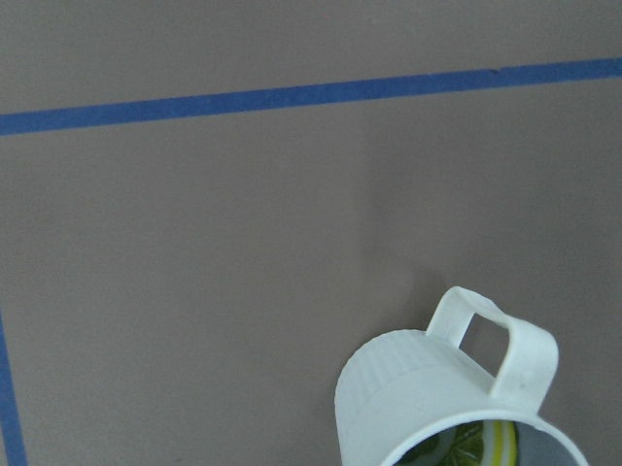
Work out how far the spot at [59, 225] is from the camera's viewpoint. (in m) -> That's 0.225m.
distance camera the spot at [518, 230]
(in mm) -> The spot at [518, 230] sits about 237mm away.
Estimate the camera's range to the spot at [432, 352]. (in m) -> It's about 0.201m away.
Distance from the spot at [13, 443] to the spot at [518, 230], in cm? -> Roughly 28.6cm in a straight line.
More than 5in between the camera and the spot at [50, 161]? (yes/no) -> yes
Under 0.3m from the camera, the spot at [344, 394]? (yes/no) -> yes
